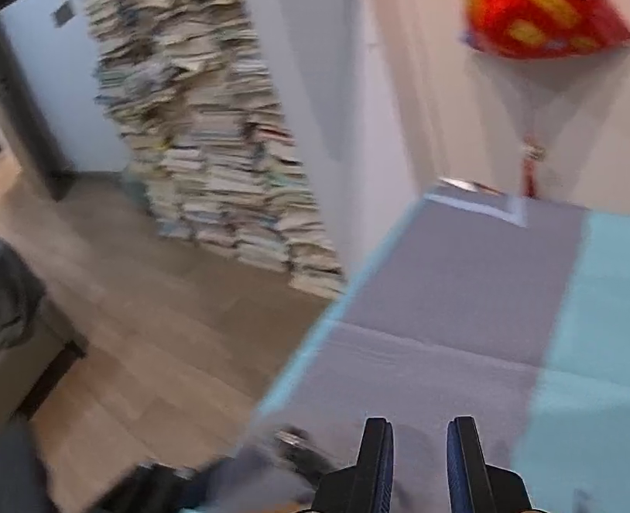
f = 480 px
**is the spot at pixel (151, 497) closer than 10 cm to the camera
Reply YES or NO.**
NO

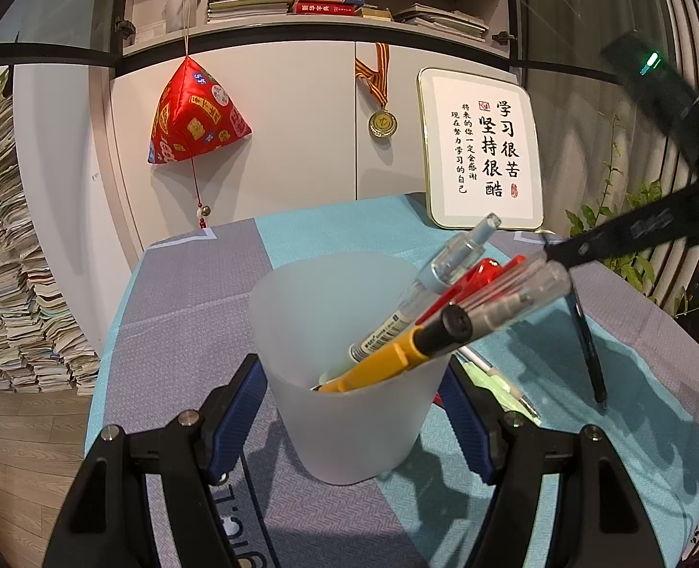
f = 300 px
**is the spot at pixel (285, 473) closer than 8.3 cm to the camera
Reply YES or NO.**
NO

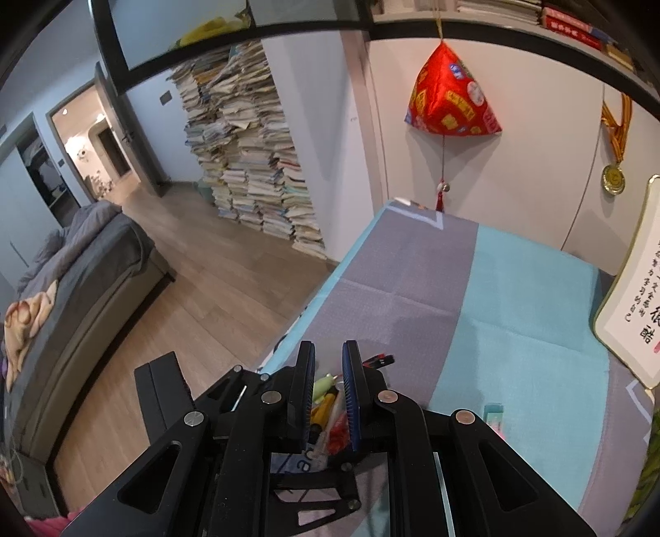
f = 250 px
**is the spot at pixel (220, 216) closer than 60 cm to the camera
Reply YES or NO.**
NO

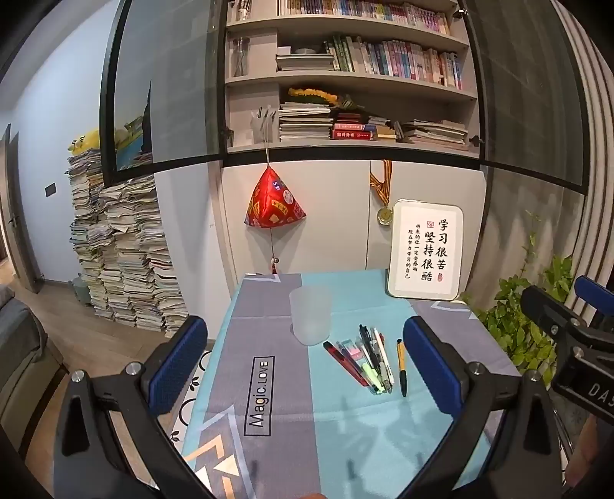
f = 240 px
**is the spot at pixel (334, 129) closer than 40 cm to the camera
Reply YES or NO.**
NO

